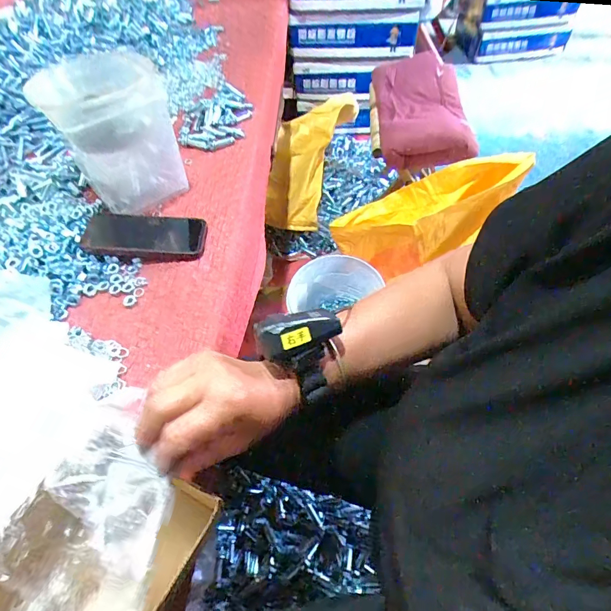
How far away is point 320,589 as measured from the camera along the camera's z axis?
61.2 centimetres

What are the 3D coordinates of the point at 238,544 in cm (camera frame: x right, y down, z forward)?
(-11.2, 40.2, 67.4)

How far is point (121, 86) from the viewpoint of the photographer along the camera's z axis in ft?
1.903

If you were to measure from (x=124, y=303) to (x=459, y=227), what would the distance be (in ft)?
2.174

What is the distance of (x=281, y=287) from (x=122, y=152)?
0.593 m

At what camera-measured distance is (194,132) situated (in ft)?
2.460

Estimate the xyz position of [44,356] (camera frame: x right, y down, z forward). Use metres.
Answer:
(-0.294, 0.057, 0.452)

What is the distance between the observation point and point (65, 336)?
19.13 inches

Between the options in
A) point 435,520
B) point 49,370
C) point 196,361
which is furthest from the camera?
point 49,370

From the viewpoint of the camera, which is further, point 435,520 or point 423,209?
point 423,209

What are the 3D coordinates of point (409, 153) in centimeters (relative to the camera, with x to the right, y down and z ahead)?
(23.5, -34.3, 90.3)

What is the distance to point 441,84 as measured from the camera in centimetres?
122.4

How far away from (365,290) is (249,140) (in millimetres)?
419

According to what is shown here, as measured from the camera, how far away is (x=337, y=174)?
3.897 ft

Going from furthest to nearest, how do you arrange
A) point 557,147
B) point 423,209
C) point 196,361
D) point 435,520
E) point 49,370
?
1. point 557,147
2. point 423,209
3. point 49,370
4. point 196,361
5. point 435,520

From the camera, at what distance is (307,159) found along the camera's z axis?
3.867 feet

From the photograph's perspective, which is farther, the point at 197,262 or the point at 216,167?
the point at 216,167

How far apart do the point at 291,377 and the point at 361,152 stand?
1.217 metres

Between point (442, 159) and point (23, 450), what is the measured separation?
0.907 metres

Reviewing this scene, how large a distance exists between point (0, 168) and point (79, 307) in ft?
1.238

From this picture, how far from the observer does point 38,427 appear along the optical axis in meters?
0.417

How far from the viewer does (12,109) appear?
30.62 inches

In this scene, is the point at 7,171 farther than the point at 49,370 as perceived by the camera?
Yes
